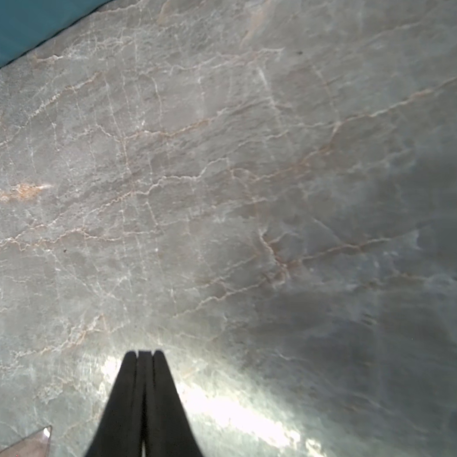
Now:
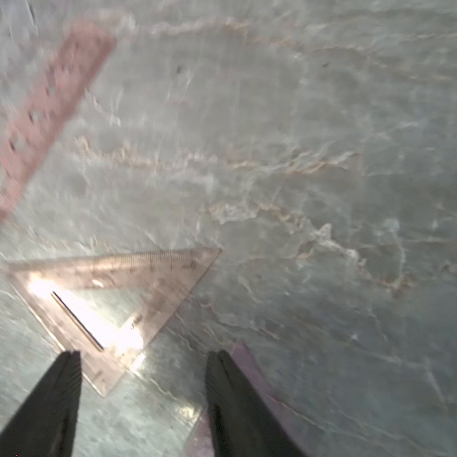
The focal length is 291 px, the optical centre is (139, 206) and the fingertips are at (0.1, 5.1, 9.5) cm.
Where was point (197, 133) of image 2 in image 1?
[16, 334]
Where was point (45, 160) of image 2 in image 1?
out of view
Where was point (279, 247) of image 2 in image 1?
[81, 412]
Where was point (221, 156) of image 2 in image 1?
[32, 348]
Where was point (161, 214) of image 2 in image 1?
[14, 407]
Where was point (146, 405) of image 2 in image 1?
out of view
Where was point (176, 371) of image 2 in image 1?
out of view
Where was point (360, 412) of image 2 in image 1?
out of view
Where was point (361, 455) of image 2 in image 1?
out of view
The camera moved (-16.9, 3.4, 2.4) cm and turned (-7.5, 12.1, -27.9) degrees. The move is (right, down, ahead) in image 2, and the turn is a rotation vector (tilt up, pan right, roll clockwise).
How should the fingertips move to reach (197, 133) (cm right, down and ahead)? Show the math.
Match in image 1: (16, 334)
Lens distortion: small
With the camera's turn undone = (16, 334) rotated by (7.5, -12.1, 27.9) degrees = (-100, 213)
Parallax in x = -100 - 197 = -297 px
Pixels from centre = -100 - 139 = -239 px
Depth = (focal length * move right - pixels from centre * move ahead) / parallax = (291 * (-16.9) - (-239) * 2.4) / (-297) = (-4917.9 - (-573.6)) / (-297) = -4344.3 / (-297) = 14.6 cm
Right of the camera ≈ 2.9 cm
Down from the camera ≈ -3.4 cm
Offset = (right, down, depth) - fingertips = (2.9, -3.4, 14.6) - (0.1, 5.1, 9.5) = (2.8, -8.5, 5.1) cm
Is that point where the fingertips would close? no
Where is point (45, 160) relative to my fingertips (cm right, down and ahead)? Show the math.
Match in image 1: out of view, so can't triangulate
Depth ≈ 16.7 cm
Right of the camera = (x - centre x) * depth / focal length = (45 - 139) * 16.7 / 291 = -5.4 cm
Down from the camera = (y - centre y) * depth / focal length = (160 - 206) * 16.7 / 291 = -2.6 cm
Offset = (right, down, depth) - fingertips = (-5.4, -2.6, 16.7) - (0.1, 5.1, 9.5) = (-5.5, -7.7, 7.2) cm
Is that point where the fingertips would close? no
